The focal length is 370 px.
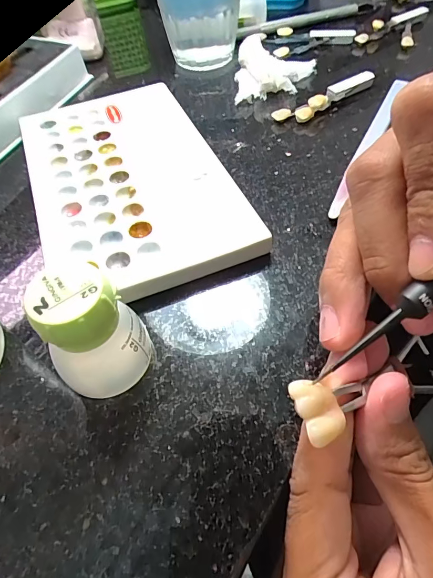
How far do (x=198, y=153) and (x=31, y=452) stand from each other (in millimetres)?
150

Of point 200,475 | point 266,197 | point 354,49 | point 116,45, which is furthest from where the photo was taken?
point 116,45

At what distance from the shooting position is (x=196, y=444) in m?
0.12

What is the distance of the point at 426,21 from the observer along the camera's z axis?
29.6 centimetres

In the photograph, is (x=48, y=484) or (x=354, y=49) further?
(x=354, y=49)

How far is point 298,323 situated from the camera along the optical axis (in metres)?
0.14

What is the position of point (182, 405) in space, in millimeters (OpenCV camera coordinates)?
(-12, 40, 127)

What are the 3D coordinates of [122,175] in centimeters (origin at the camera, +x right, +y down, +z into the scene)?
(-4.9, -5.9, 19.0)

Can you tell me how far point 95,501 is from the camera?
11.1 centimetres

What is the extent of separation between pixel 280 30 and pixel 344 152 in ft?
0.50

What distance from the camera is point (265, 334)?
142 mm

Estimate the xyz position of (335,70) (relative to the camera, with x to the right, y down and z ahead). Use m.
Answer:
(0.084, -0.155, 0.260)

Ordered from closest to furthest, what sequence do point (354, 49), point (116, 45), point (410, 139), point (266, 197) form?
1. point (410, 139)
2. point (266, 197)
3. point (354, 49)
4. point (116, 45)

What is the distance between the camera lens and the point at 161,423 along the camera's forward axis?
0.12 metres

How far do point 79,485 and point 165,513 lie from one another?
1.13 inches

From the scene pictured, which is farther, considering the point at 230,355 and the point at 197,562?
the point at 230,355

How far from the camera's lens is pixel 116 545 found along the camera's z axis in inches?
4.13

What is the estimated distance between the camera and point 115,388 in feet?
0.42

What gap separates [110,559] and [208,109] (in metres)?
0.24

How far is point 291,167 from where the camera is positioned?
0.20 meters

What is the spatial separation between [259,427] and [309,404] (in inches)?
1.19

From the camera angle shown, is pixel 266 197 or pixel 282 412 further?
pixel 266 197

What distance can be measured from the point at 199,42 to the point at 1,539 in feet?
1.09
